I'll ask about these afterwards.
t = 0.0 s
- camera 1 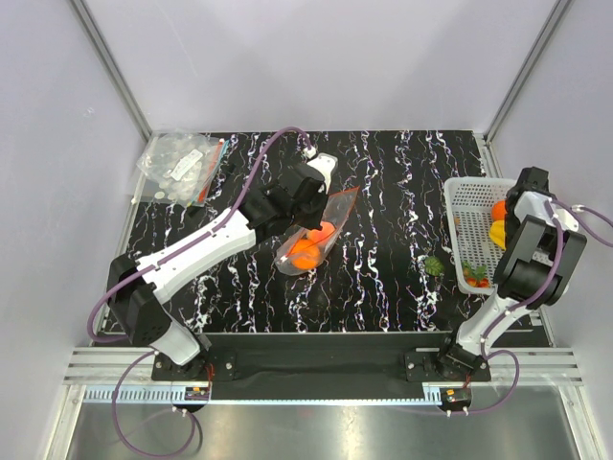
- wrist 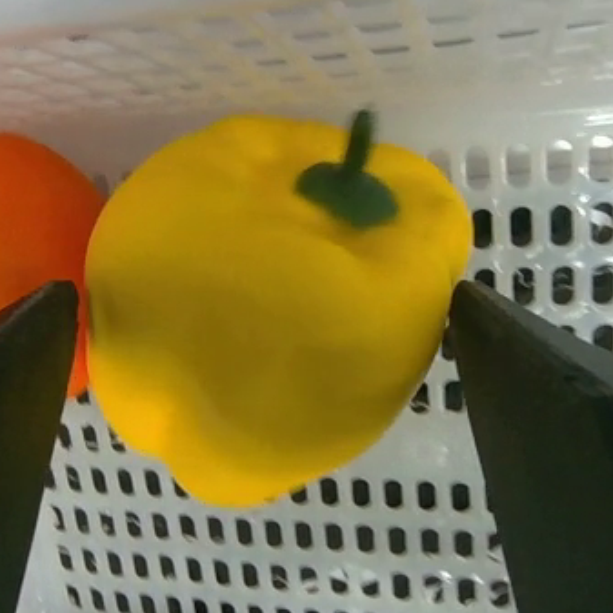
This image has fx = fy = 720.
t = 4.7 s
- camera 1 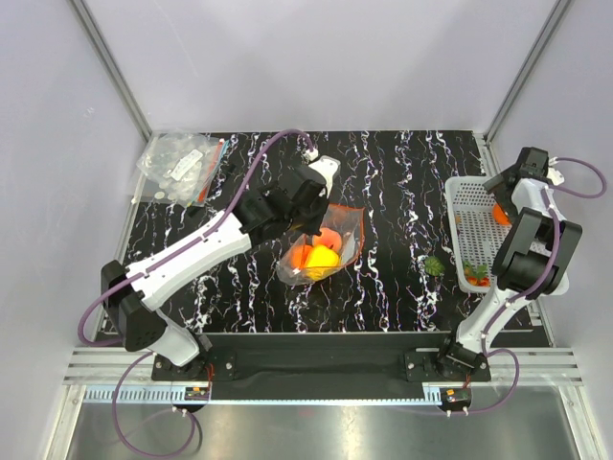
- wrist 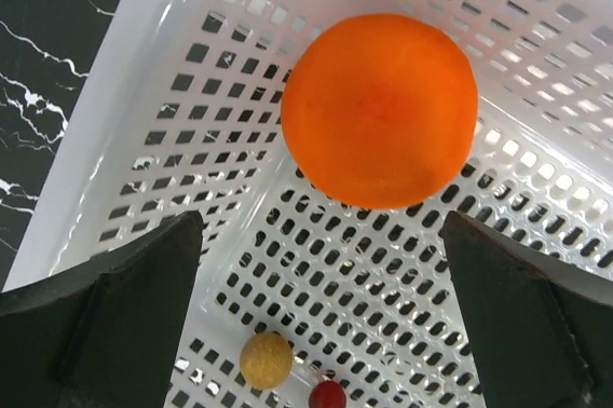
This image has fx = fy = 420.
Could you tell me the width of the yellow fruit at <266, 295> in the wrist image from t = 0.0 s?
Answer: About 7.0 cm
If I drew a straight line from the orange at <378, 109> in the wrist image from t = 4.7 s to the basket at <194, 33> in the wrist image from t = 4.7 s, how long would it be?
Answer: About 6.4 cm
